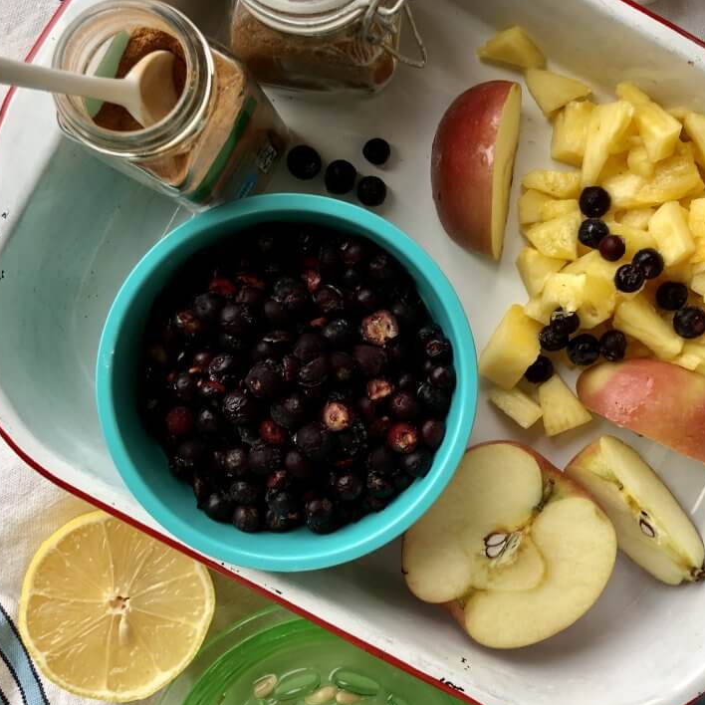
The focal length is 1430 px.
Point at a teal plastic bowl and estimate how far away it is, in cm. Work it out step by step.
Location: (150, 455)
Opposite edges: (111, 448), (465, 317)
Size in the image = √((465 − 111)² + (448 − 317)²) = 377 px
Real size ≈ 12.9 cm
Distance from the camera = focal length × real size ÷ size in the image = 1430 × 12.9 ÷ 377 = 48.9 cm
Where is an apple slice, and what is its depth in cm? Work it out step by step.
Location: (511, 548)
Opposite edges: (407, 533), (613, 562)
Size in the image = √((613 − 407)² + (562 − 533)²) = 208 px
Real size ≈ 7.5 cm
Distance from the camera = focal length × real size ÷ size in the image = 1430 × 7.5 ÷ 208 = 51.6 cm
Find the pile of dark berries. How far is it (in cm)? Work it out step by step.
Location: (296, 377)
Opposite edges: (161, 295), (427, 466)
Size in the image = √((427 − 161)² + (466 − 295)²) = 316 px
Real size ≈ 10.9 cm
Distance from the camera = focal length × real size ÷ size in the image = 1430 × 10.9 ÷ 316 = 49.3 cm
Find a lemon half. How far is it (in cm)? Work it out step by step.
Location: (112, 608)
Opposite edges: (22, 585), (203, 635)
Size in the image = √((203 − 22)² + (635 − 585)²) = 188 px
Real size ≈ 7.1 cm
Distance from the camera = focal length × real size ÷ size in the image = 1430 × 7.1 ÷ 188 = 54.0 cm
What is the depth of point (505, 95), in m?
0.52
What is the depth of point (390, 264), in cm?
50.1
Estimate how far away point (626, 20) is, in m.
0.50
